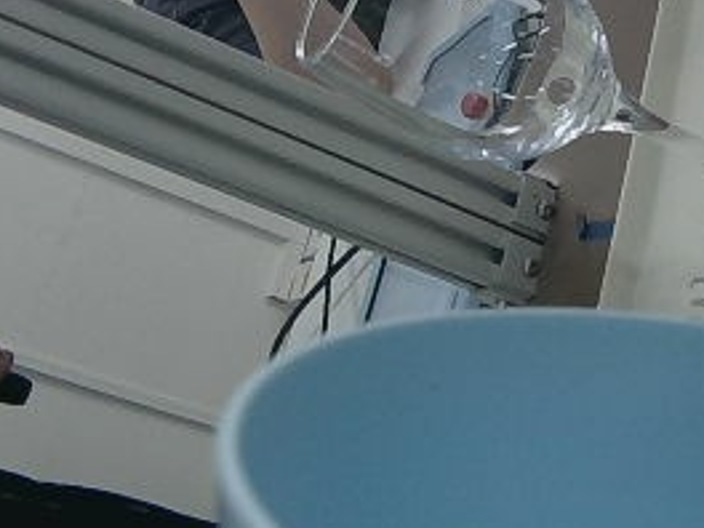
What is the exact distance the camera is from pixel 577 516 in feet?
0.56

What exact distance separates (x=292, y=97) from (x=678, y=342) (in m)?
0.44

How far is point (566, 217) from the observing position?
0.62 m

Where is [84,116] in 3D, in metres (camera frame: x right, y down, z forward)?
(-0.117, -0.066, 0.559)

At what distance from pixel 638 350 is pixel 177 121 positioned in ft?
1.40

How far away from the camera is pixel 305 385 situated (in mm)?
154

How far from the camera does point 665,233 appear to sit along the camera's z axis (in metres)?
0.54

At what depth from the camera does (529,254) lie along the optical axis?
2.051ft

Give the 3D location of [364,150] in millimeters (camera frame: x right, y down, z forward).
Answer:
(6, -55, 597)

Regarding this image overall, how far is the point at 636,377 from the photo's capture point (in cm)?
16.9

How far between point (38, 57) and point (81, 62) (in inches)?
0.70

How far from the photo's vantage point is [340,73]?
0.41 metres

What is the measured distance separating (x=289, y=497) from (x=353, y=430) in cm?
1.3

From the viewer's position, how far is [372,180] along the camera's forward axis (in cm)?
59.9

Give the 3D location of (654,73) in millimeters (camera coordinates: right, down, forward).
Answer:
(144, -91, 576)

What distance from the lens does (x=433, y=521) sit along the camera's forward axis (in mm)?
168

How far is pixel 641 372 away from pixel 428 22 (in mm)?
246
